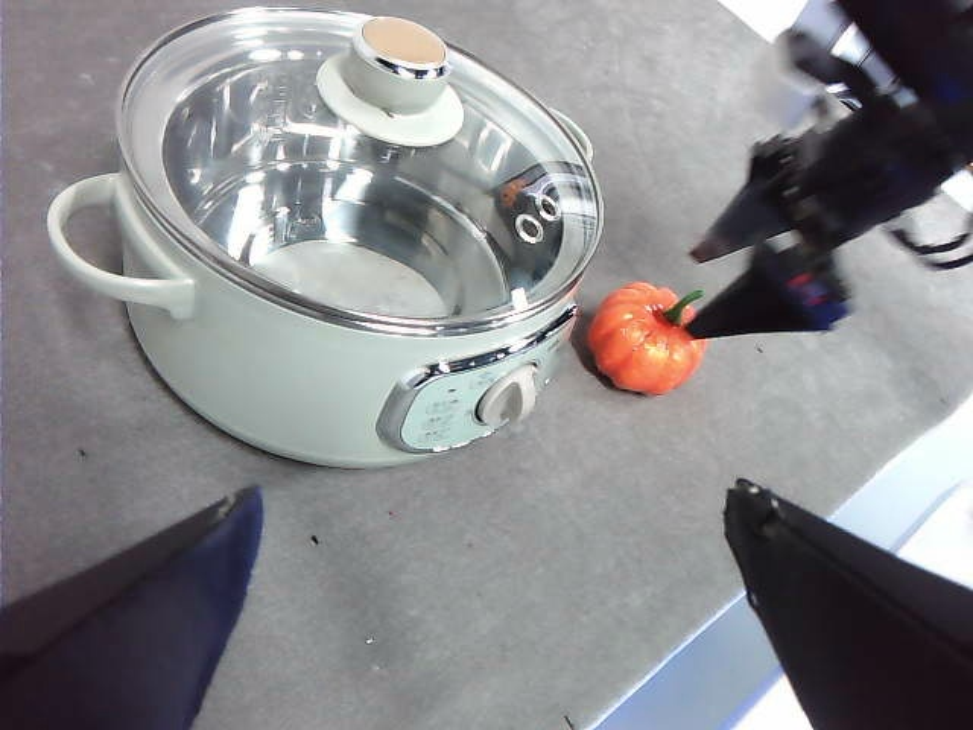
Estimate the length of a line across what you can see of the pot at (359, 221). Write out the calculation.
Actual size ~ 22.1 cm
Edge pixels: (219, 427), (447, 46)
Size in the image = sqrt((447 - 219)**2 + (427 - 46)**2) = 444 px
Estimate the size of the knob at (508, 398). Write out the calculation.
Actual size ~ 3.3 cm
Edge pixels: (477, 418), (533, 384)
Size in the image = sqrt((533 - 477)**2 + (418 - 384)**2) = 66 px
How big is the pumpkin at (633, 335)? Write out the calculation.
Actual size ~ 8.1 cm
Edge pixels: (590, 328), (704, 347)
Size in the image = sqrt((704 - 590)**2 + (347 - 328)**2) = 116 px
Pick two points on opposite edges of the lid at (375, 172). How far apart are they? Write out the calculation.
Actual size ~ 24.2 cm
Edge pixels: (121, 145), (599, 196)
Size in the image = sqrt((599 - 121)**2 + (196 - 145)**2) = 481 px
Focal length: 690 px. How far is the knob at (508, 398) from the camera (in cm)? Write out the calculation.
Depth = focal length * actual size / size in the image = 690 * 3.3 / 66 = 34.5 cm
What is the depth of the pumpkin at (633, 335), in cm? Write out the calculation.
Depth = focal length * actual size / size in the image = 690 * 8.1 / 116 = 48.2 cm
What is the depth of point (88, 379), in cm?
38.4
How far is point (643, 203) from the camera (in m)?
0.658
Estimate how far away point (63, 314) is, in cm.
40.4
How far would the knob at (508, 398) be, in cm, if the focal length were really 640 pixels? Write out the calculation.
Depth = focal length * actual size / size in the image = 640 * 3.3 / 66 = 32.0 cm
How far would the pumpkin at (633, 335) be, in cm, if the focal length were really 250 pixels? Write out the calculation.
Depth = focal length * actual size / size in the image = 250 * 8.1 / 116 = 17.5 cm
